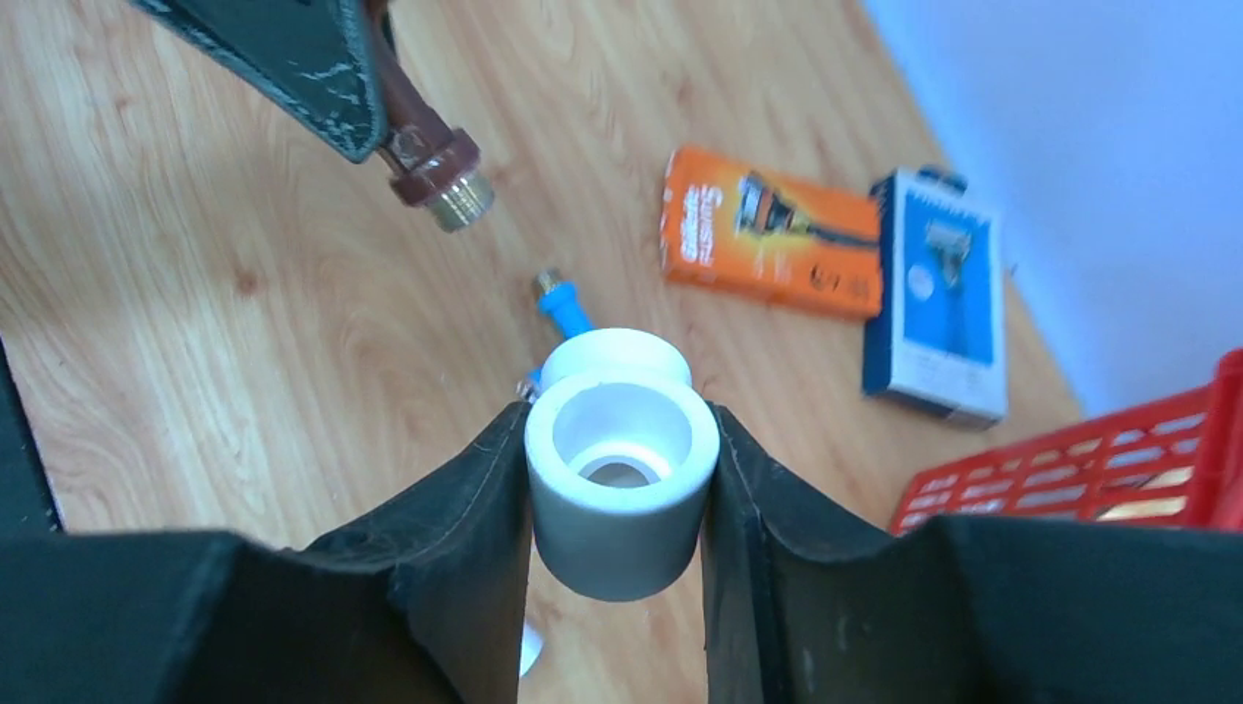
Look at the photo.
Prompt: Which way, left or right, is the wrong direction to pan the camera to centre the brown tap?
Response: right

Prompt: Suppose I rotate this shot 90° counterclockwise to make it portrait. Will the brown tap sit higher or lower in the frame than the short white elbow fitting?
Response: lower

